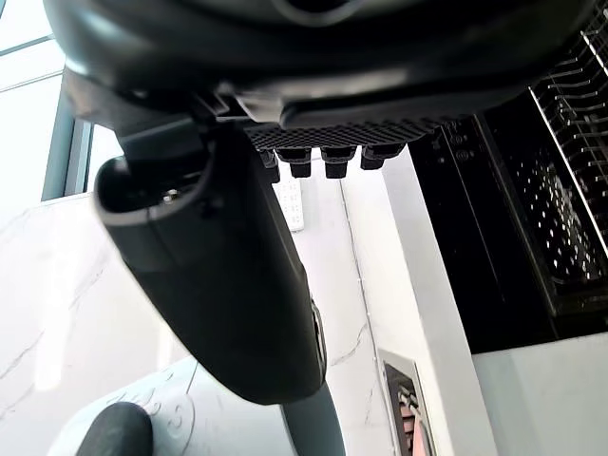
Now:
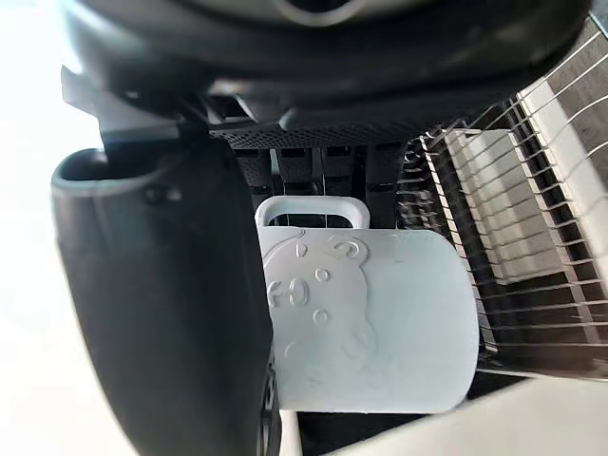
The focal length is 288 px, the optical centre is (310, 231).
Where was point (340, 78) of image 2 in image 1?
on the gripper
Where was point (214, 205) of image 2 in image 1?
on the gripper
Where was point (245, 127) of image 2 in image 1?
on the gripper
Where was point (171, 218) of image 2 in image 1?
on the gripper
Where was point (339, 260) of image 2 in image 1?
out of view
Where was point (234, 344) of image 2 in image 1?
on the gripper
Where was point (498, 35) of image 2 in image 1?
on the gripper
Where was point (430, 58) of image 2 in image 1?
on the gripper
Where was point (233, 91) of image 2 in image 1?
on the gripper
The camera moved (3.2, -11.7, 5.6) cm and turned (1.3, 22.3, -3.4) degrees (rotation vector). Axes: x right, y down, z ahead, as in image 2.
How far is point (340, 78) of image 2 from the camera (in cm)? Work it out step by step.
In image 1: it moves with the camera, so can't triangulate
Estimated depth: about 4.5 cm
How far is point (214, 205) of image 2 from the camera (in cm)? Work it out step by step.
In image 1: it moves with the camera, so can't triangulate
Estimated depth: about 4.9 cm
